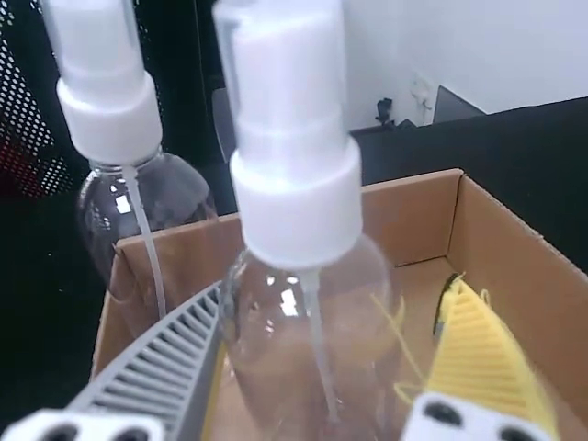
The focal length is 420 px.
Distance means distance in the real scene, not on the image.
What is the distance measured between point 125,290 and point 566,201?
0.872 ft

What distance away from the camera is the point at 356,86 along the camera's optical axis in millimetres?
1808

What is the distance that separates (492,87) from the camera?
1.153 m

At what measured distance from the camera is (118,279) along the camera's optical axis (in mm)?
132

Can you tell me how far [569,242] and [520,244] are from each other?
0.096m

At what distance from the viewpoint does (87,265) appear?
26.1cm

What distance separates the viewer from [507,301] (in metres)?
0.182

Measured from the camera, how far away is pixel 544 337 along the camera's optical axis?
0.540ft

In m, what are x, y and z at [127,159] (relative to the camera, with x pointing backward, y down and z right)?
(-0.112, -0.015, -0.042)

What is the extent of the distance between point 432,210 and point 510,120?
20.4cm

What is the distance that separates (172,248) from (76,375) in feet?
0.368

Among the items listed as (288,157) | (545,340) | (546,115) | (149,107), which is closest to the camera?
(288,157)

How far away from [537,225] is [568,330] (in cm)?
11.5

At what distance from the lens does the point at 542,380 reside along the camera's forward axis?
166mm

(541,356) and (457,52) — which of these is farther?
(457,52)

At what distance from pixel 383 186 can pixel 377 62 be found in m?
1.681

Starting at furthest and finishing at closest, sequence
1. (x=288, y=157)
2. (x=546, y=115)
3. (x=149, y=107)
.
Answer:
(x=546, y=115) > (x=149, y=107) > (x=288, y=157)

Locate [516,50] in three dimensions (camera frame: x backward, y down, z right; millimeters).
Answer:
(-1027, -403, 573)

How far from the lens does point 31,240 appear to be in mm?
287

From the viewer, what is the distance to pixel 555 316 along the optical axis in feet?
0.516

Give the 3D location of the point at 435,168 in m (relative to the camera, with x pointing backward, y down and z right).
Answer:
(-0.306, -0.034, 0.112)

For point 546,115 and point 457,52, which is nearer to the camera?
point 546,115

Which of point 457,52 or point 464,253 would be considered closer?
point 464,253
